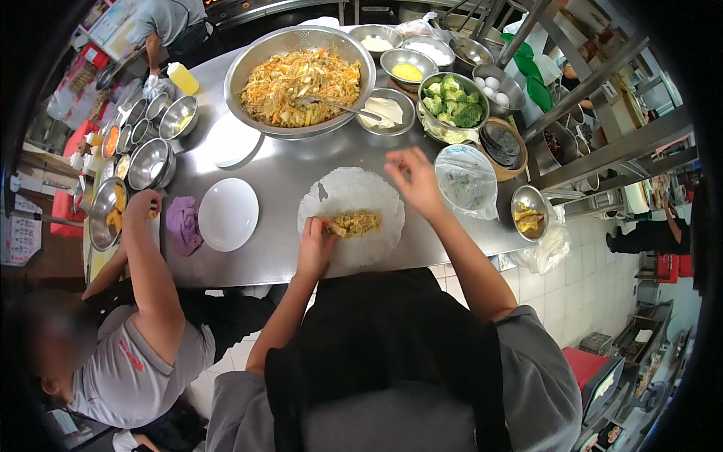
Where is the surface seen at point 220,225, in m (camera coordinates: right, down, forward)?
(-0.338, -0.024, 0.518)

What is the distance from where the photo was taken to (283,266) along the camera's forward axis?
558mm

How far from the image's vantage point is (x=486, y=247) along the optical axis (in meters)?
0.542

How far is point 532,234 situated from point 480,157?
0.921 ft

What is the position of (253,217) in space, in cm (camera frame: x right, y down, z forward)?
(-24.5, -4.3, 52.3)

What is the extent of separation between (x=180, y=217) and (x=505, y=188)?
3.034ft

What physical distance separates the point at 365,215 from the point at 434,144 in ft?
1.025

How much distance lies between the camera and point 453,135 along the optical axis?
0.475m

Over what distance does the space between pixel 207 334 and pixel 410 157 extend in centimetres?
74.0

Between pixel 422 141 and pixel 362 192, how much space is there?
25.0 centimetres

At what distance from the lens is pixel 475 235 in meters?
0.535

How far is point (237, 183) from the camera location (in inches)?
20.69

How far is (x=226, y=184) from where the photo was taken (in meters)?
0.525

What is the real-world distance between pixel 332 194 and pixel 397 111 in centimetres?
26.1

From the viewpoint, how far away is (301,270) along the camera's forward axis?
0.457 meters

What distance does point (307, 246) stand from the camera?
0.461 meters

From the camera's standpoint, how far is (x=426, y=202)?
377 millimetres

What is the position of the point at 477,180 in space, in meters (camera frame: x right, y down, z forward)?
(0.295, -0.131, 0.490)
